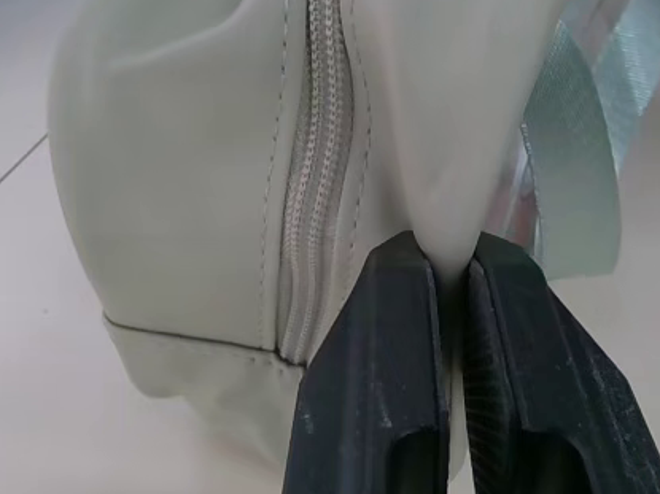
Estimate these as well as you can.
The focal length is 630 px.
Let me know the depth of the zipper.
10.3 centimetres.
